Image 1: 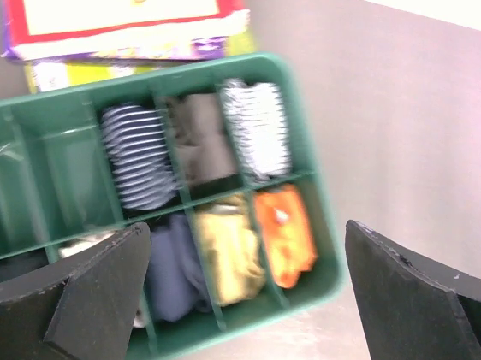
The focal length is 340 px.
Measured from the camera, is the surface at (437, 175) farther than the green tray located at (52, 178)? Yes.
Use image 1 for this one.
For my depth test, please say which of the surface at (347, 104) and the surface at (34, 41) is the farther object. The surface at (347, 104).
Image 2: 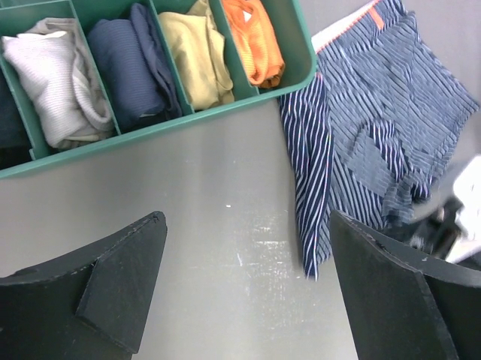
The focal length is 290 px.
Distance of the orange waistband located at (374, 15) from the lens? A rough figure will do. 39 centimeters.
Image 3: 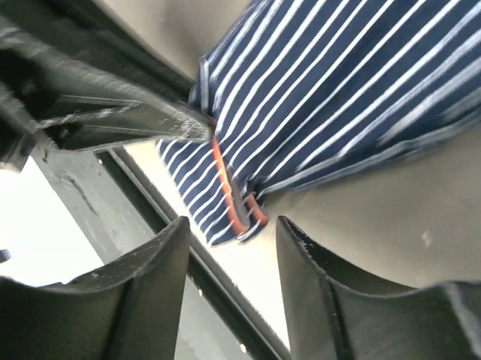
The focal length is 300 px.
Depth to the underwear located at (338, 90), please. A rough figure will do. 11 centimeters.
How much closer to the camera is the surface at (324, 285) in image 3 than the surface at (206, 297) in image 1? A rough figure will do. 24 centimeters.
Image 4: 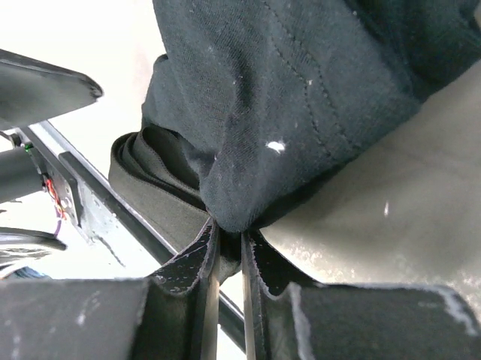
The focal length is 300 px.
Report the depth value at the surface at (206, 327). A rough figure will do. 7 centimeters.
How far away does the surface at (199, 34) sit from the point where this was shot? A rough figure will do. 10 centimeters.
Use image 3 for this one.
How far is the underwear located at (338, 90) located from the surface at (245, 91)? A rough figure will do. 4 centimeters.
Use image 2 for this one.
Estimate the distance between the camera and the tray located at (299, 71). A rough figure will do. 28 centimeters.
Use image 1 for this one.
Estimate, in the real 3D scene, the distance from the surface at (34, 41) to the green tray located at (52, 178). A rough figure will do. 13 centimeters.
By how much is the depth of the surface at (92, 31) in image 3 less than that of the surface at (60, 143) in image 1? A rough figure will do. 22 centimeters.
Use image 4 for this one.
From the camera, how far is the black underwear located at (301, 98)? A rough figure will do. 9 centimeters.
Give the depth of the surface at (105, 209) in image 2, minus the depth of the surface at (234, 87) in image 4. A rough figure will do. 19 centimeters.
